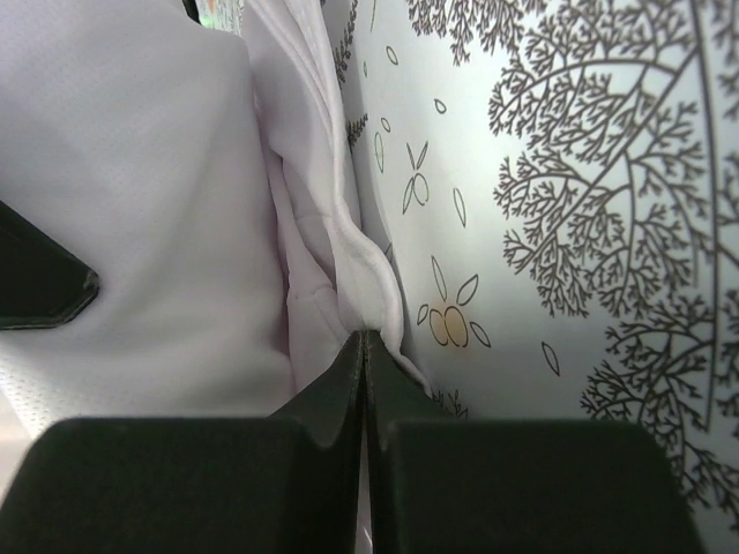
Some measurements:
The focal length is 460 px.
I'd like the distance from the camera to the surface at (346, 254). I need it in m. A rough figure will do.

0.13 m.

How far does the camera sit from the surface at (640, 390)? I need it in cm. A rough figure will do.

6 cm.

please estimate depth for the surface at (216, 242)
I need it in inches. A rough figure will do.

5 in.

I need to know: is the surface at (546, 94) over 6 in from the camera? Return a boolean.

False

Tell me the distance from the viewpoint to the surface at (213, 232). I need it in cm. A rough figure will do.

13 cm.

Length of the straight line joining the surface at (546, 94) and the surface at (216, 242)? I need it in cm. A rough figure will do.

10 cm.

